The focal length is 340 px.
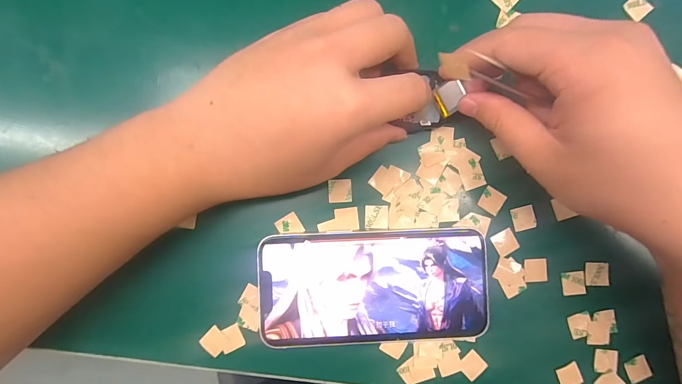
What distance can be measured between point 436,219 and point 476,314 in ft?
0.21

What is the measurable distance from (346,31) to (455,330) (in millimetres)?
187

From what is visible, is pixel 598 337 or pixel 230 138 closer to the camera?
pixel 230 138

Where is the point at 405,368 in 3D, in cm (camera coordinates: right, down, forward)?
(4.2, 11.6, 22.4)

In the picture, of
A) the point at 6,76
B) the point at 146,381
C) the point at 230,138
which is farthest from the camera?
the point at 146,381

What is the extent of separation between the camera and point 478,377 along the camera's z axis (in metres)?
0.23

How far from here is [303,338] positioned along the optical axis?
0.21m

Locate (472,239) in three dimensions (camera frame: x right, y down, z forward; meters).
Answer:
(0.085, 0.030, 0.219)

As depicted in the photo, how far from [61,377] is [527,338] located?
1182 millimetres

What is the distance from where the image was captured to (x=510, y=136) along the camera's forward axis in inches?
7.02

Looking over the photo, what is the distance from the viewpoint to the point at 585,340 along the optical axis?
227 millimetres

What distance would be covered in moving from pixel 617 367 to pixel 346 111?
250 mm

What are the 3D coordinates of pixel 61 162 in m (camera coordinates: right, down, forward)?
(-0.133, -0.014, 0.162)

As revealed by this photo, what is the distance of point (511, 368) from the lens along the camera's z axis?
0.743 ft

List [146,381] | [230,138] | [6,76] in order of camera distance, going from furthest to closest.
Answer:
[146,381] → [6,76] → [230,138]

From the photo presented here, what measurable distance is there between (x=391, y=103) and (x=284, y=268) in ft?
0.40

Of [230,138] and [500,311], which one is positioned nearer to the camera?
[230,138]

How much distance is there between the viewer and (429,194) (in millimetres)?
224

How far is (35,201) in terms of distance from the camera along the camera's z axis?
0.16m

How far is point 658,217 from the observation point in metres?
0.14

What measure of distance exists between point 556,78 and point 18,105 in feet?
1.01

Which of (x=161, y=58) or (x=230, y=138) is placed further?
(x=161, y=58)

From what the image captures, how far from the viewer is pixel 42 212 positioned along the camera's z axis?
0.16 m
